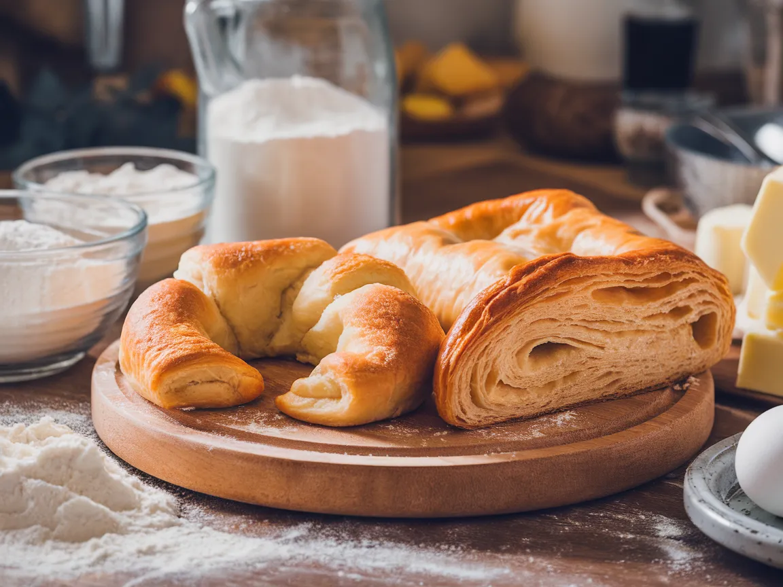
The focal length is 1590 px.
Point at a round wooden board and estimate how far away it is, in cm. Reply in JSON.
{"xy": [402, 451], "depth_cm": 66.6}
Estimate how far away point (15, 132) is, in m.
1.089
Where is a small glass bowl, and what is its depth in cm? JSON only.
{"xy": [158, 204], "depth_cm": 87.5}
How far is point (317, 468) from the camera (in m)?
0.655
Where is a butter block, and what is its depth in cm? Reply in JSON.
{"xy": [724, 242], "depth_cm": 86.4}
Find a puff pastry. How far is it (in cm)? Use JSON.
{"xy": [555, 306], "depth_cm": 69.4}
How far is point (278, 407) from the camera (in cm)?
70.0
